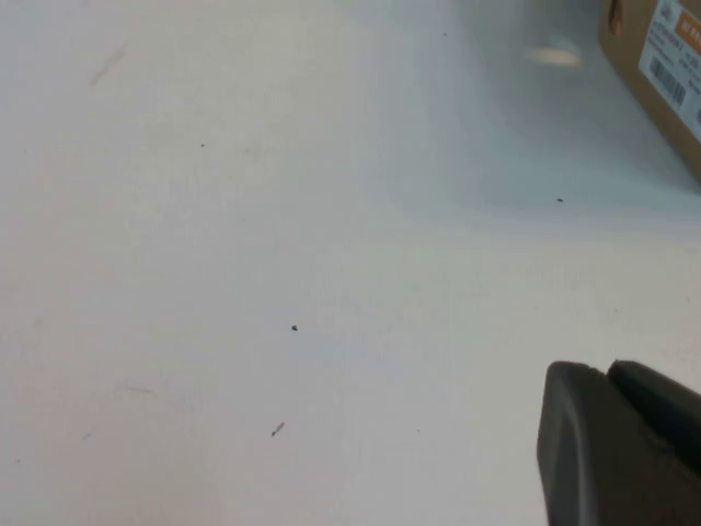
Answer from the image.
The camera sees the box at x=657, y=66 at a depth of 0.42 meters.
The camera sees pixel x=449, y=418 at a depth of 0.25 meters.
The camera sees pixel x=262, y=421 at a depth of 0.25 meters.
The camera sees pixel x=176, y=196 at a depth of 0.35 meters.
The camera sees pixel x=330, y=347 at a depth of 0.28 meters.
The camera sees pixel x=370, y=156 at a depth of 0.39 meters.
